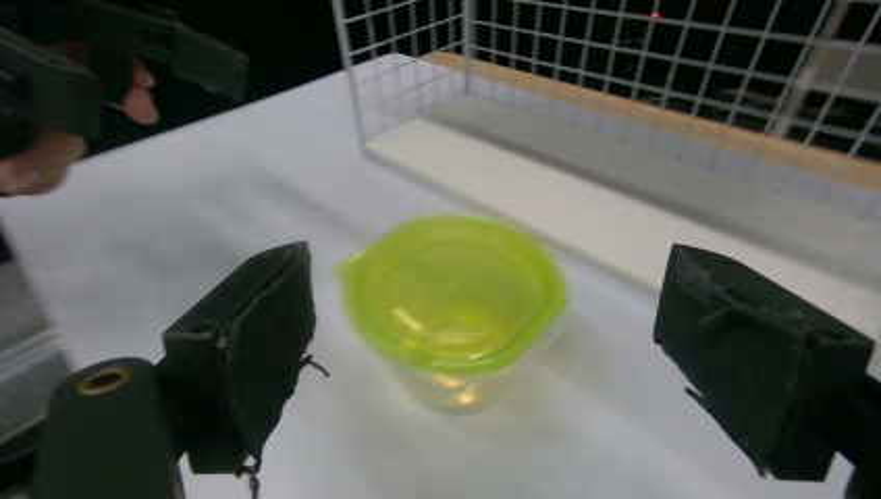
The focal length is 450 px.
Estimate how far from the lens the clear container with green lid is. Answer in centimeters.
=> I'd say 21.9cm.
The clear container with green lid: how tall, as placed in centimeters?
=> Its top is 6.3cm up.
